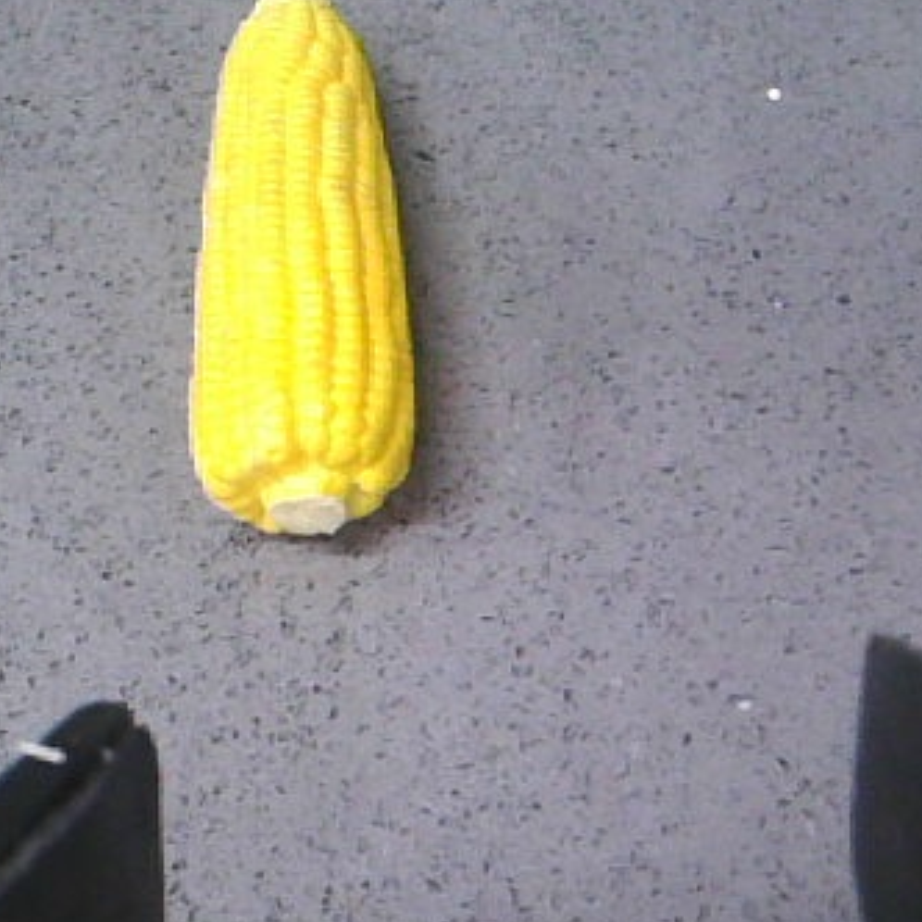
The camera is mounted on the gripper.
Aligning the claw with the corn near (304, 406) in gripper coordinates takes 4 cm left and 3 cm down.
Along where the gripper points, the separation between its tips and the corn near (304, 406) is 18 cm.
